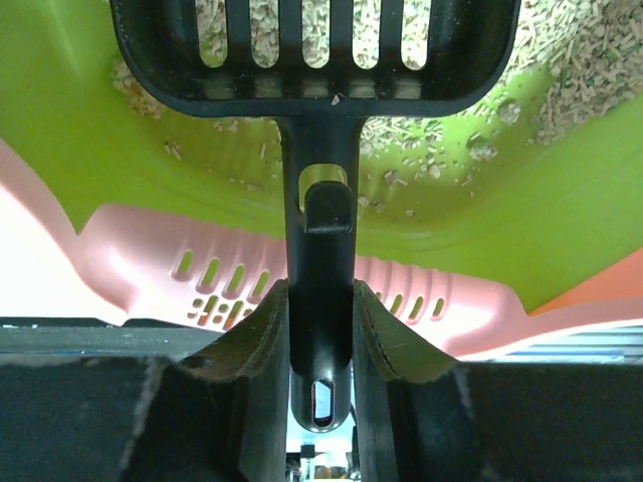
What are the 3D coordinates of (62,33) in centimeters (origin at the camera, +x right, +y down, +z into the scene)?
(-10.2, -8.1, 15.1)

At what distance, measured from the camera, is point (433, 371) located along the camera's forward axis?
6.9 cm

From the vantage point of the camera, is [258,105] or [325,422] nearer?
[258,105]

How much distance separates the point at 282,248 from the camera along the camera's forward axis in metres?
0.19

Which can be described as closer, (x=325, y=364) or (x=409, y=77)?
(x=409, y=77)

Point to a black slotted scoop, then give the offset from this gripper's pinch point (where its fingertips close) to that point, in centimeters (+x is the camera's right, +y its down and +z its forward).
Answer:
(322, 88), offset (0.0, -5.7, -4.8)

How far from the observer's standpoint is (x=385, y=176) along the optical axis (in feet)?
0.81

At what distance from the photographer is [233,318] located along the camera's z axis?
0.666 ft

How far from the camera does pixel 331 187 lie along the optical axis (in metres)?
0.10

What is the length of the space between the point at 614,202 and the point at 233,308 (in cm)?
20.2

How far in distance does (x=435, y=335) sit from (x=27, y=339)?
43.9 centimetres

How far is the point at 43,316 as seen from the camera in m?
0.39

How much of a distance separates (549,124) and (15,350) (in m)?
0.56

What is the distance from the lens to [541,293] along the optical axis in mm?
203

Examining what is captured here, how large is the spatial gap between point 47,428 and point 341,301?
10.1 centimetres

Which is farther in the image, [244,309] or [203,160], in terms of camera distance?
[203,160]

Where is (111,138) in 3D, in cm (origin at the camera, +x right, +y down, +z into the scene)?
(-11.0, -5.4, 19.9)

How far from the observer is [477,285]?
0.21 meters

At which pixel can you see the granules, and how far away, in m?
(425,130), 0.223 m
